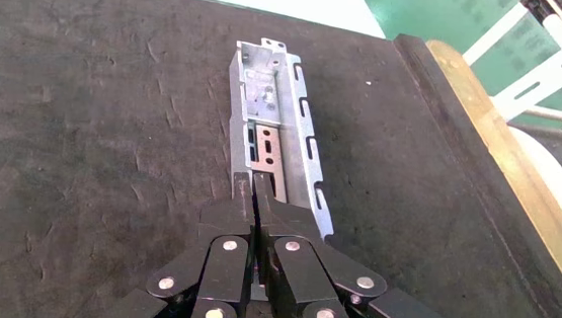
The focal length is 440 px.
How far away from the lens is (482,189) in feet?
1.00

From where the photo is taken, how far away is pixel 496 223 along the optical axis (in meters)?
0.29

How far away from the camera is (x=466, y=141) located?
325 millimetres

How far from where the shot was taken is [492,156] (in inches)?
12.69

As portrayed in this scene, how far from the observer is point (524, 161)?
33.3 cm

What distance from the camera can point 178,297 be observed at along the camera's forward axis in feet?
0.32

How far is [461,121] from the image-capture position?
13.16 inches

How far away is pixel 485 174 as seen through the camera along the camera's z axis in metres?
0.31
